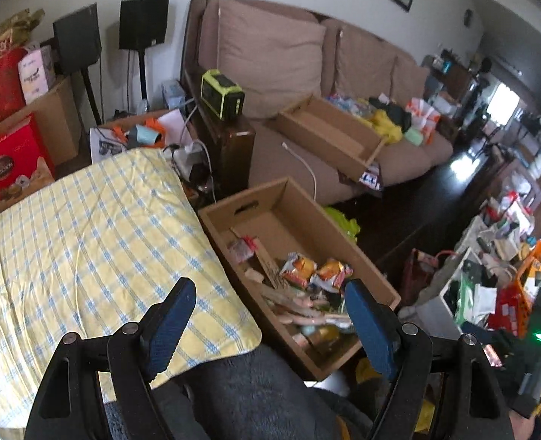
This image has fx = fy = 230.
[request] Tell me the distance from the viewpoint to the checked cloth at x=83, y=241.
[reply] About 0.259 meters.
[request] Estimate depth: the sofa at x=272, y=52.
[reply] The sofa at x=272, y=52 sits about 0.749 meters away.
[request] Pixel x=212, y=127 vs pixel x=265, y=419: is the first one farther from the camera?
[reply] yes
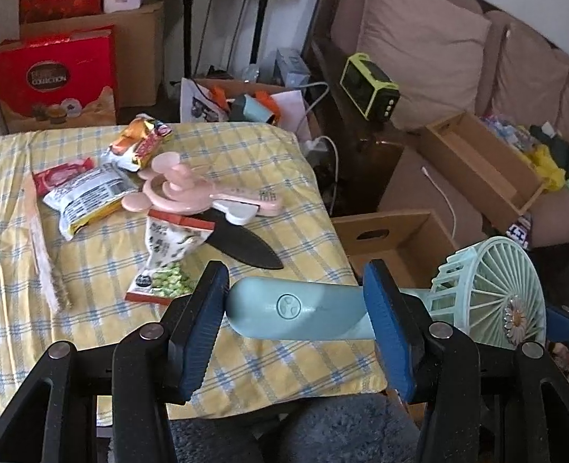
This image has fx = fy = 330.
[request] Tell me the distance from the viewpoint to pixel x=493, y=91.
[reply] About 1.038 meters.
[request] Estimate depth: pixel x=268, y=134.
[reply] Pixel x=268, y=134 sits about 0.474 meters away.
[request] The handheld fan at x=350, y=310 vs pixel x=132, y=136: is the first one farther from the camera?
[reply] no
